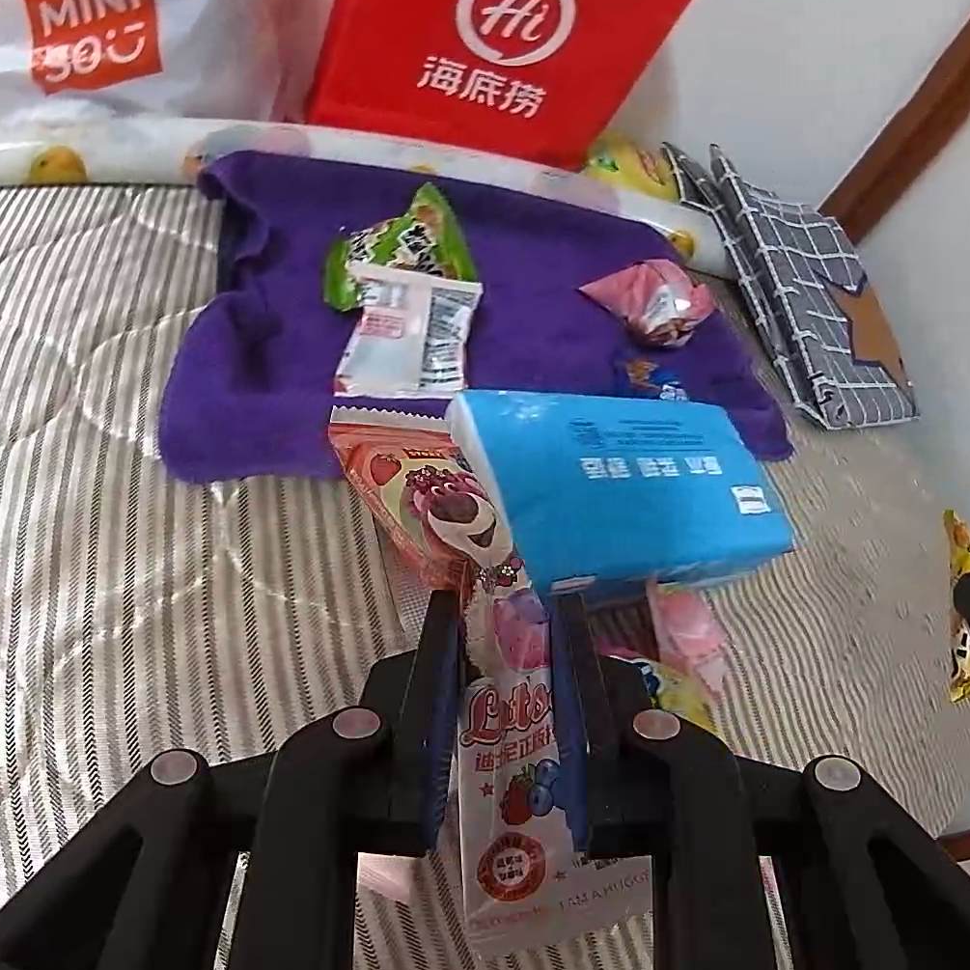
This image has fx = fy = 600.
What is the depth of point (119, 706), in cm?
15.9
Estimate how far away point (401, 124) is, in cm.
39.3
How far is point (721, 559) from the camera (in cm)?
24.1
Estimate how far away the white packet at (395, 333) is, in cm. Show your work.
True size ≈ 5.5 cm
Edge pixels: (355, 329), (466, 341)
Size in the image = √((466 - 355)² + (341 - 329)²) = 112 px
Distance from the camera = focal length × true size / size in the image = 600 × 5.5 / 112 = 29.5 cm
